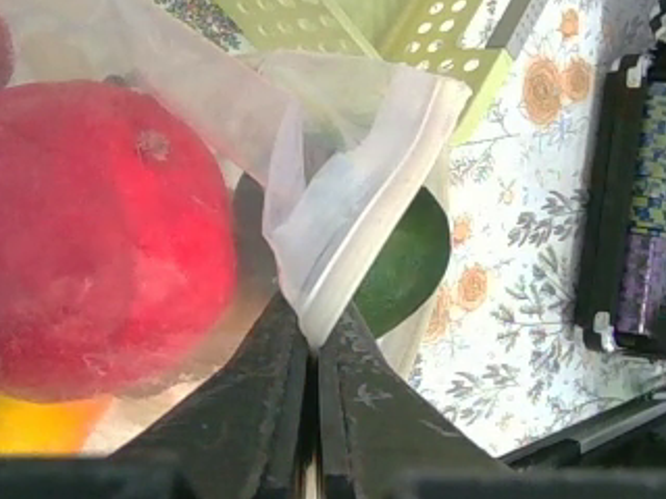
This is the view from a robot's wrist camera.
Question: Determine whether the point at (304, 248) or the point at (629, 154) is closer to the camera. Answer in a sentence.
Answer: Pretty sure it's the point at (304, 248).

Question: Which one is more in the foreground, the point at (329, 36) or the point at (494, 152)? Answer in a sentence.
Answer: The point at (329, 36) is nearer the lens.

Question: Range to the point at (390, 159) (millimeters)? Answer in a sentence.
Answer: The point at (390, 159) sits about 140 mm away.

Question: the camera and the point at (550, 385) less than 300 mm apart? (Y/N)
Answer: N

